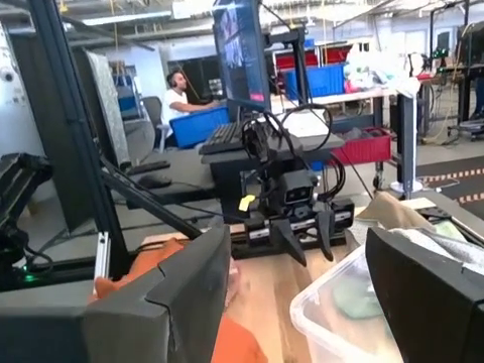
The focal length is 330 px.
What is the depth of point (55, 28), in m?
0.53
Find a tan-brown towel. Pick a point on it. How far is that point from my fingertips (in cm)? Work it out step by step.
Where the fingertips would meet: pixel (299, 240), depth ≈ 10.9 cm
Tan-brown towel: pixel (386, 211), depth ≈ 61.3 cm
Ahead = object depth − fingertip depth = 61.3 − 10.9 = 50.4 cm
Right of the fingertips ≈ 21.4 cm
Down from the fingertips ≈ 3.1 cm
Distance = √(ahead² + right² + down²) = √(50.4² + 21.4² + 3.1²) = 54.8 cm
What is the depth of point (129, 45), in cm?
503.4
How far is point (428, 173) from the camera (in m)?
3.62
